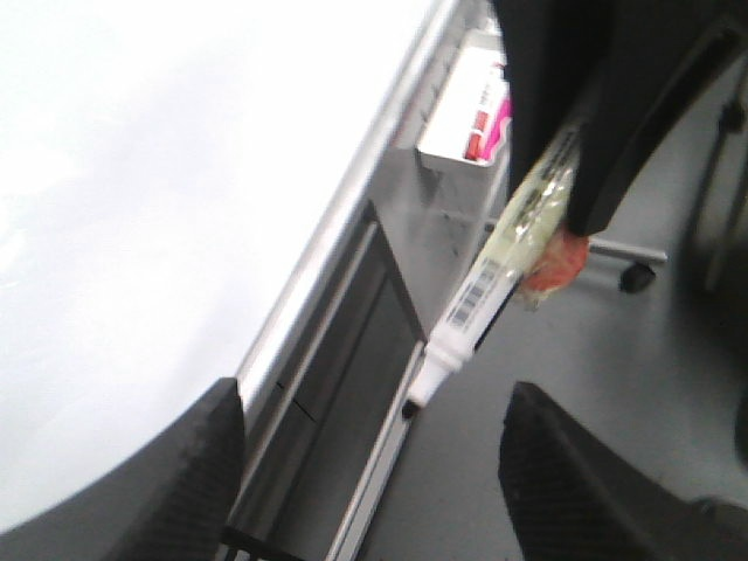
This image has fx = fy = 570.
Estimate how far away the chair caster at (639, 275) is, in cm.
114.0
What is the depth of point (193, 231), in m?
0.353
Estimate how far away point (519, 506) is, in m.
0.103
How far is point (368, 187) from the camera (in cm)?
45.4
